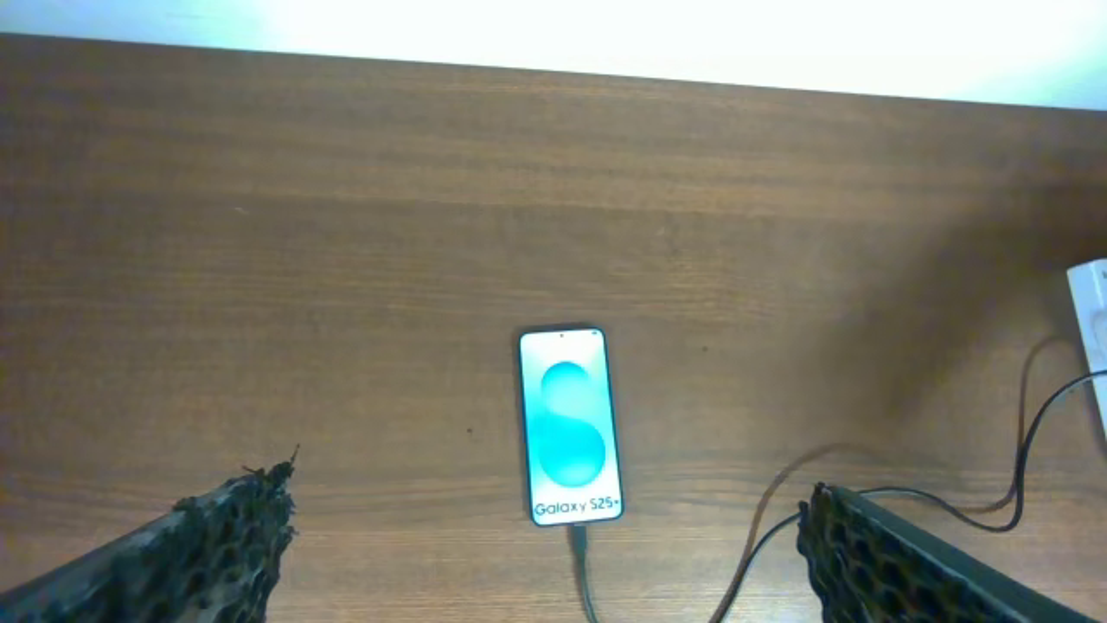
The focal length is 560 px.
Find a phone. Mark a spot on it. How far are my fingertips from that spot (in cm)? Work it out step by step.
Where the fingertips would meet: at (549, 511), depth ≈ 9.5 cm
Phone: at (575, 478), depth ≈ 46.0 cm
Forward = object depth − fingertip depth = 46.0 − 9.5 = 36.5 cm
Right of the fingertips ≈ 1.7 cm
Down from the fingertips ≈ 10.2 cm
Straight-line distance = √(forward² + right² + down²) = √(36.5² + 1.7² + 10.2²) = 37.9 cm
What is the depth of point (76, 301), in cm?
45.4
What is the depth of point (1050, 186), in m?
0.606
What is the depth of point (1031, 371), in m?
0.544
